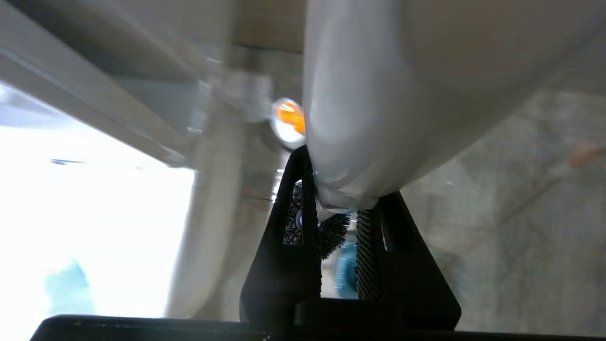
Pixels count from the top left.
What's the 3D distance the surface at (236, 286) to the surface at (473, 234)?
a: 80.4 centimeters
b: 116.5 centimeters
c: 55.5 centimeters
c
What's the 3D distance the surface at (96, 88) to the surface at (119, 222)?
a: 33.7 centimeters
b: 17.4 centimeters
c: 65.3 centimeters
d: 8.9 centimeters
b
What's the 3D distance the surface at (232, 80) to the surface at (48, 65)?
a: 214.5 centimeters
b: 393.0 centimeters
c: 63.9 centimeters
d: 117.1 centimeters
c
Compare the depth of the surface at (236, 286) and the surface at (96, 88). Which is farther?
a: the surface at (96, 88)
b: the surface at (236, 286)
b
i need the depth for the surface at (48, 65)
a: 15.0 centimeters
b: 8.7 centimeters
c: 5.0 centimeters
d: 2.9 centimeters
a
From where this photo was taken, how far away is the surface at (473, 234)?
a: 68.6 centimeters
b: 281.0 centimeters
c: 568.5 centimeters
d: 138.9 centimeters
a
